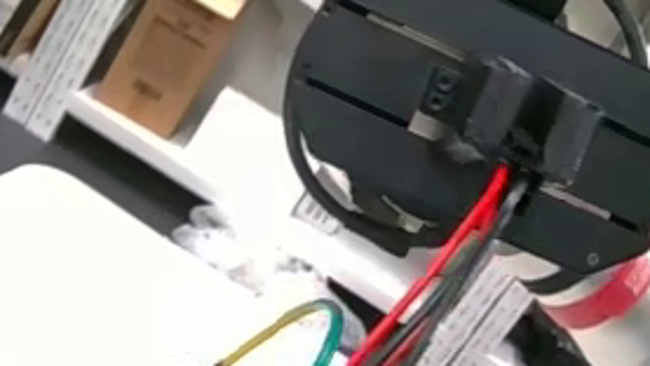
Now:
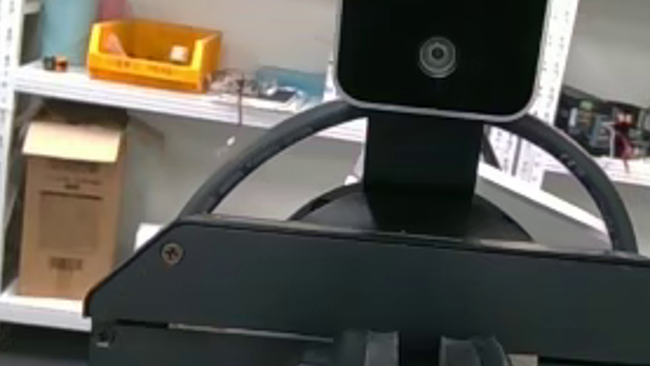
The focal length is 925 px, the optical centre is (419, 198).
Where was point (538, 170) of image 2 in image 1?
hidden
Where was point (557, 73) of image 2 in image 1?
out of view
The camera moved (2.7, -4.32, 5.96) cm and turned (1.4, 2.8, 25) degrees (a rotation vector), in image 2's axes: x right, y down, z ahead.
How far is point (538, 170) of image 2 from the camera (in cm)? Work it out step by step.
In image 1: hidden, so can't triangulate
Estimated depth ≈ 241.1 cm
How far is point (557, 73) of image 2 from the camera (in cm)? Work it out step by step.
In image 1: out of view, so can't triangulate
Estimated depth ≈ 253.2 cm
